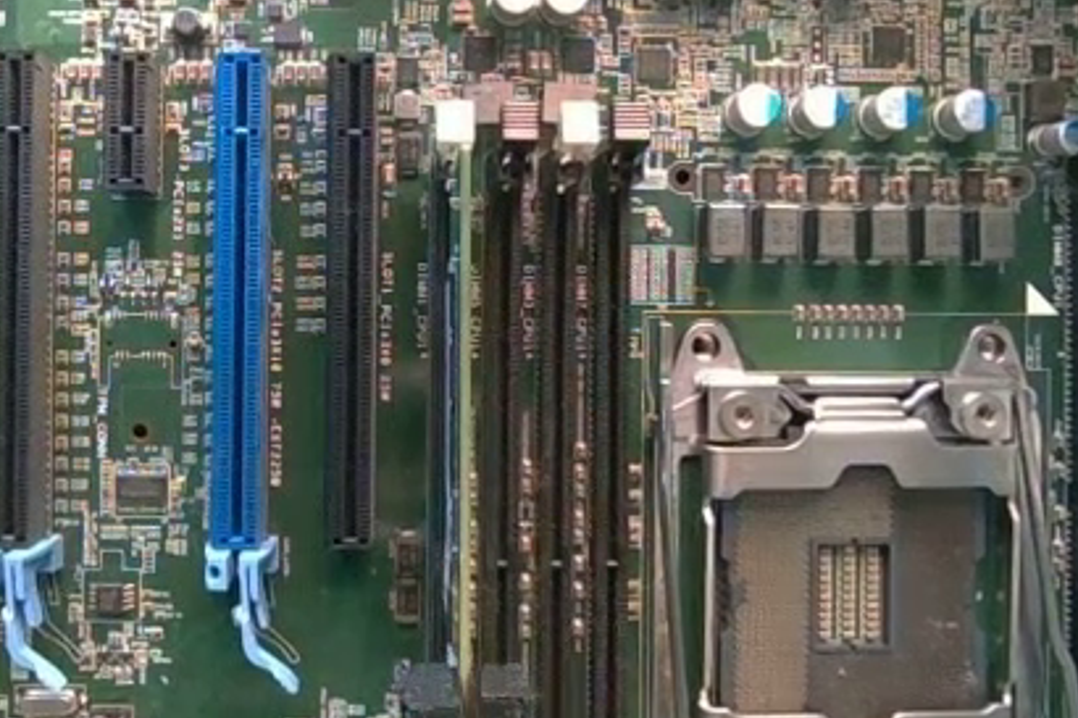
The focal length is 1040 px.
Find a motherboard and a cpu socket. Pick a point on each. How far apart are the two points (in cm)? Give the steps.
Motherboard: pixel (216, 290), depth ≈ 18.9 cm
Cpu socket: pixel (871, 587), depth ≈ 19.8 cm
Difference in the image plane ≈ 13.6 cm
Depth difference = 19.8 − 18.9 = 0.9 cm
Distance = √(difference in the image plane² + depth difference²) = √(13.6² + 0.9²) = 13.6 cm
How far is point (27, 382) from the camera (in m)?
0.19
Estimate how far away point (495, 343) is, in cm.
19.7
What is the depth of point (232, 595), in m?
0.20
